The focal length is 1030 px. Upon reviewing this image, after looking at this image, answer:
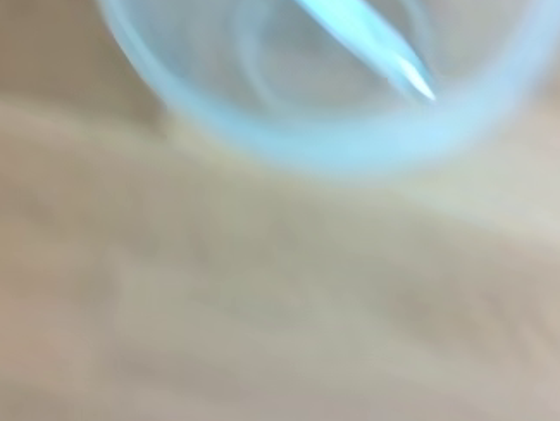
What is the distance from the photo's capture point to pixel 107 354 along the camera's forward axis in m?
0.41

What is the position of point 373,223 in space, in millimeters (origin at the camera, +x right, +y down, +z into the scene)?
(36, 5, 399)

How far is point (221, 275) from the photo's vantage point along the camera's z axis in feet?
1.32

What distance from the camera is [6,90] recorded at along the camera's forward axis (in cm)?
41.8

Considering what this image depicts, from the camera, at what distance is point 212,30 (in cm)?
39.5

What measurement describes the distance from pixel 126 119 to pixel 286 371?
11.8 centimetres

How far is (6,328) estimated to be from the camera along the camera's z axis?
0.41m

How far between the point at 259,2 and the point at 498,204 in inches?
4.79

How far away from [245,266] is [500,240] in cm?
9.8

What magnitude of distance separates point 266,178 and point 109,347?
0.294 ft

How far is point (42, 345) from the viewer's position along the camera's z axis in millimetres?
408

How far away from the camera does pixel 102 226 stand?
410 mm

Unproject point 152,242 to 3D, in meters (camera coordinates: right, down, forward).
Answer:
(-0.050, 0.012, 0.407)

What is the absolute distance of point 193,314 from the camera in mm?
403

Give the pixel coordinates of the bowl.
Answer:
[485,75]
